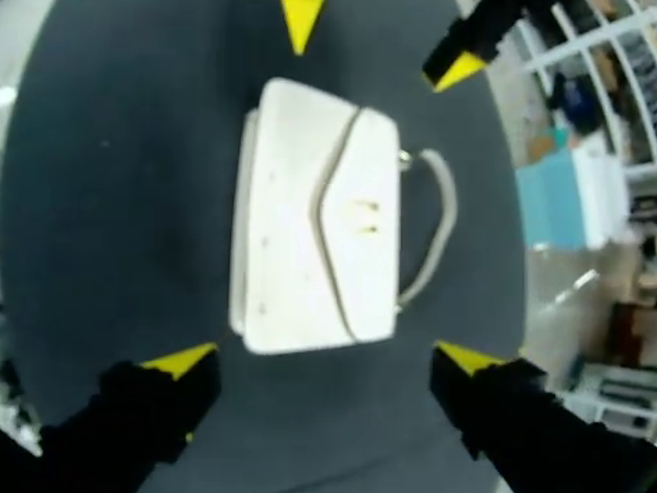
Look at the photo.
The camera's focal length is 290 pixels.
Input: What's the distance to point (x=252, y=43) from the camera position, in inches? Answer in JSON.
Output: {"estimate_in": 9.8}
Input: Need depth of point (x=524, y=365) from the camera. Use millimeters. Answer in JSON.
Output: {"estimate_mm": 70}
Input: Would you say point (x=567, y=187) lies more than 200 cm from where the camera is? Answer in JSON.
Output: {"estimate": false}
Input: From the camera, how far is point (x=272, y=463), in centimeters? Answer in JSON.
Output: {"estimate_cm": 24.4}
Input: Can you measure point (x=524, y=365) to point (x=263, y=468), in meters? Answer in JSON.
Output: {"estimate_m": 0.287}
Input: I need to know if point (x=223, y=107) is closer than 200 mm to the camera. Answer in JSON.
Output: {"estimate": false}
